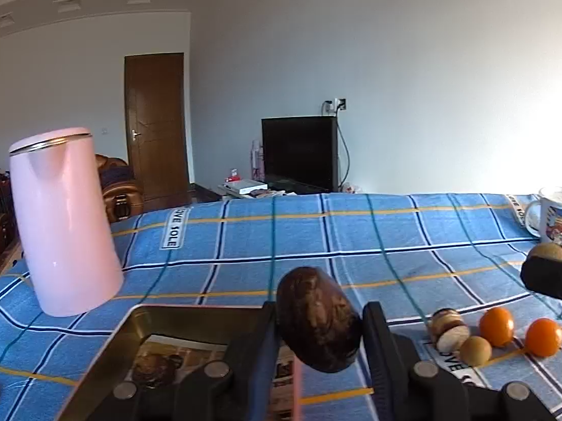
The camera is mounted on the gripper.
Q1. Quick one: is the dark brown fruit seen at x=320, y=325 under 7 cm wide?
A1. Yes

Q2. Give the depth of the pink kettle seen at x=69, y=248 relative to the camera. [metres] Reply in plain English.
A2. The camera sees the pink kettle seen at x=69, y=248 at a depth of 0.268 m.

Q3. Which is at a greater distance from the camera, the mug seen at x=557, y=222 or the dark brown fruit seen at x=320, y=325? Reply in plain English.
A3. Of the mug seen at x=557, y=222 and the dark brown fruit seen at x=320, y=325, the camera is farther from the mug.

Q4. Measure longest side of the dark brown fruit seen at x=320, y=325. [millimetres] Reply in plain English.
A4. The estimate for the length of the dark brown fruit seen at x=320, y=325 is 41 mm.

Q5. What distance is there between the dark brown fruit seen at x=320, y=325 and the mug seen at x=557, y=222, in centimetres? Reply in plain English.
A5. The estimated distance from the mug seen at x=557, y=222 to the dark brown fruit seen at x=320, y=325 is 51.0 cm.

